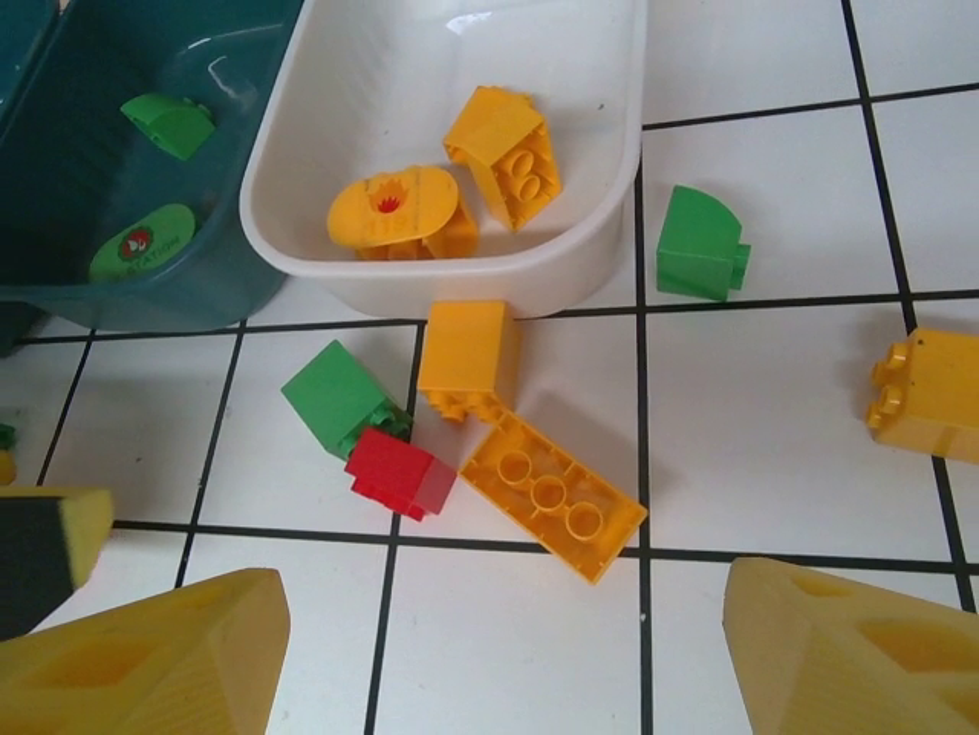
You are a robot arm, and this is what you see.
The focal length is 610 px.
Tell me whether the plain green lego located at (338, 398) is left or right of the end effector. -> left
The yellow brick located at (926, 406) on the left side of the tool? -> no
how far forward along the gripper's axis is the yellow brick located at (926, 406) relative to the finger tips
Use millimeters. Digits only. -> 95
